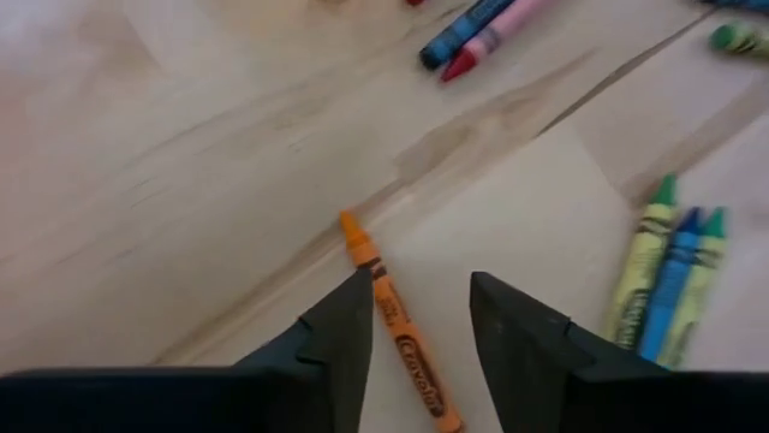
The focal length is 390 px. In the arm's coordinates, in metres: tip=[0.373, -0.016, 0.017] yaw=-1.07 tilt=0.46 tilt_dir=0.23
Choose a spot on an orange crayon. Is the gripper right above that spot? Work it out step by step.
Orange crayon: at (395, 331)
Spot straight below the gripper: (408, 282)
Offset right in the image ~ -0.005 m
Offset up in the image ~ -0.015 m
Image right, in the arm's axes = (cos(yaw), sin(yaw)) = (cos(-1.07), sin(-1.07)) = (0.480, -0.877)
Image up, in the arm's axes = (-sin(yaw), cos(yaw)) = (0.877, 0.480)
Move = offset right * image right + offset up * image up = -0.005 * (0.480, -0.877) + (-0.015) * (0.877, 0.480) = (-0.016, -0.003) m
Goal = tip + move = (0.373, -0.016) + (-0.016, -0.003) = (0.357, -0.019) m
Length of the move = sqrt((-0.016)**2 + (-0.003)**2) = 0.016 m
Lined up (within 0.02 m)? 0.016 < 0.02, so yes
